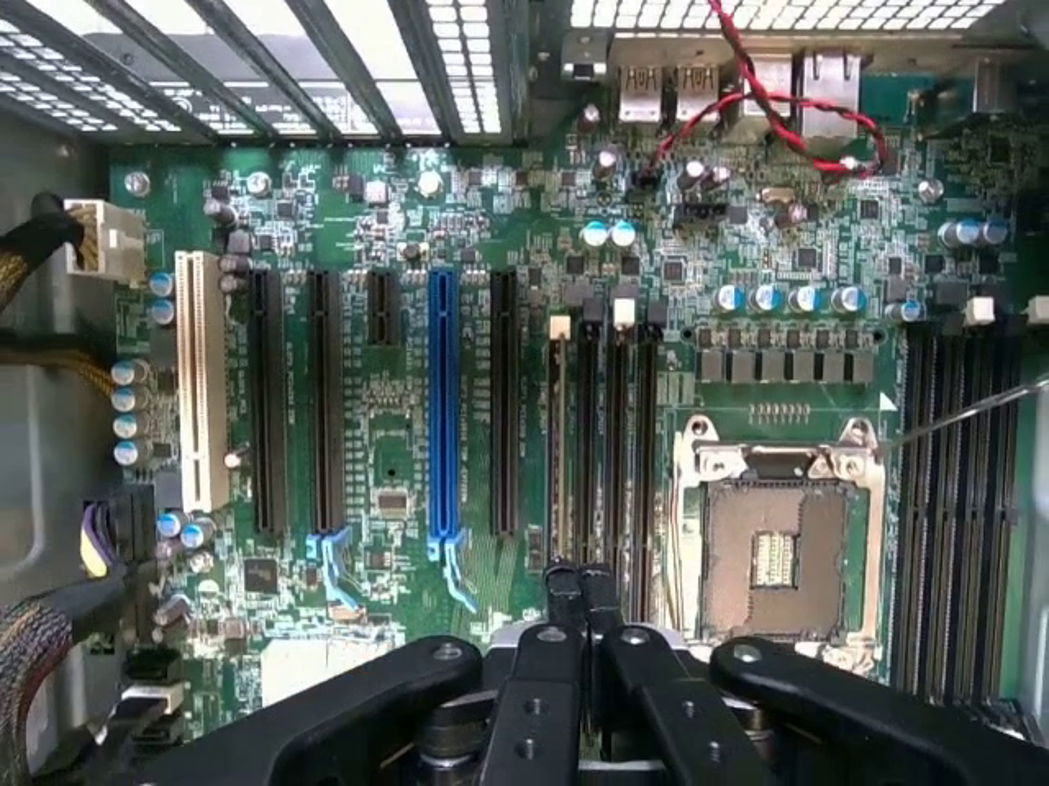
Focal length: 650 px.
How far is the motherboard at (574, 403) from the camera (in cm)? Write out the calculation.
Physical size ≈ 30.5 cm
Opposite edges: (119, 436), (1016, 371)
Apparent size = √((1016 − 119)² + (436 − 371)²) = 899 px
Depth = focal length × physical size ÷ apparent size = 650 × 30.5 ÷ 899 = 22.1 cm
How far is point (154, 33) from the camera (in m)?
0.145
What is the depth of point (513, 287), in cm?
21.1
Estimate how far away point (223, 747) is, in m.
0.077
